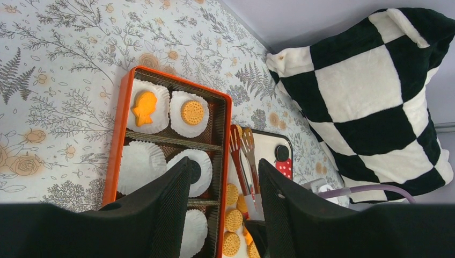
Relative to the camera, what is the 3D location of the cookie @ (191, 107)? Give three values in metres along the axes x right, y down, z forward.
[-0.073, -0.047, 0.455]
